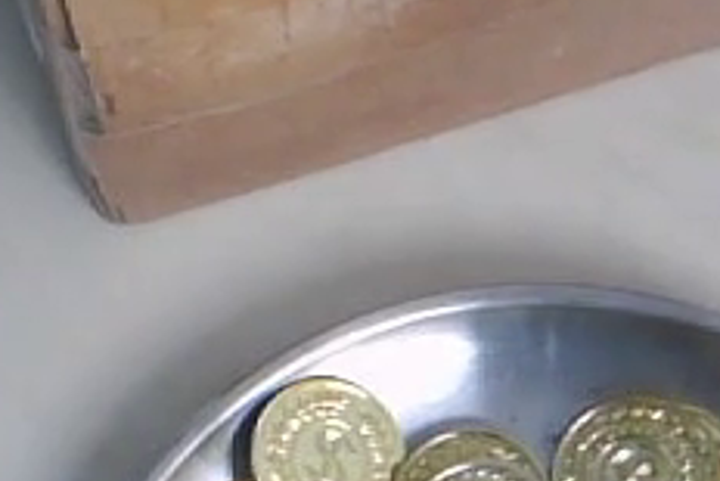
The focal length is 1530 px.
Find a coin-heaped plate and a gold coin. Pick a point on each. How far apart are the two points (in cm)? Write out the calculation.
Coin-heaped plate: pixel (519, 358), depth ≈ 32.8 cm
Gold coin: pixel (324, 436), depth ≈ 32.3 cm
Difference in the image plane ≈ 4.5 cm
Depth difference = 32.8 - 32.3 = 0.5 cm
Total distance = sqrt(difference in the image plane^2 + depth difference^2) = sqrt(4.5^2 + 0.5^2) = 4.5 cm
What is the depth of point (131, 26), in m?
0.264
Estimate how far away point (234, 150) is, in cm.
32.1
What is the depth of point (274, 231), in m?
0.348
